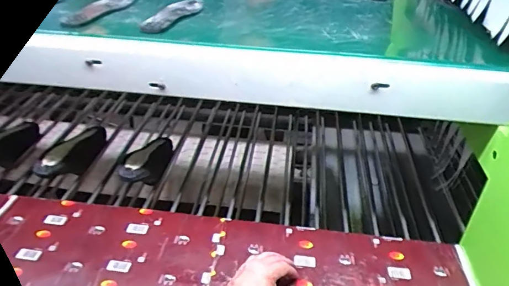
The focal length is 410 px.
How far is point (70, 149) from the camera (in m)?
1.026
